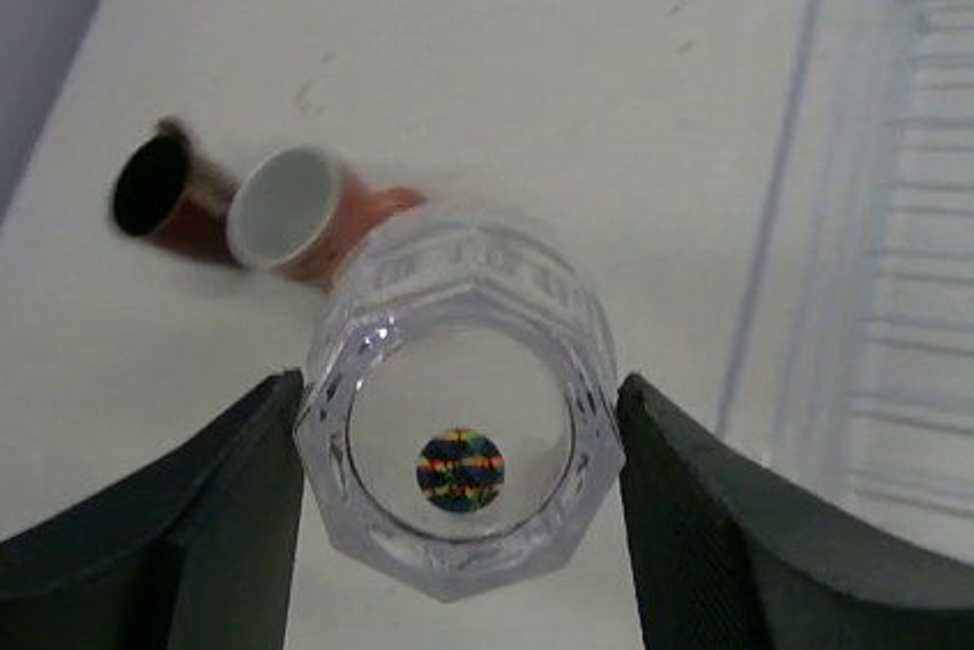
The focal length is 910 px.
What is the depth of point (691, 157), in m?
0.444
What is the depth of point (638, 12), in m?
0.494
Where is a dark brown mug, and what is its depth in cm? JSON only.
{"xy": [169, 197], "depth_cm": 53.2}
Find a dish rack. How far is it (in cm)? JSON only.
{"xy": [959, 358], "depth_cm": 35.1}
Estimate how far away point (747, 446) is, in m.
0.381
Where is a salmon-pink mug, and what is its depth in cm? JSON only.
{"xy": [302, 208], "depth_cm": 47.0}
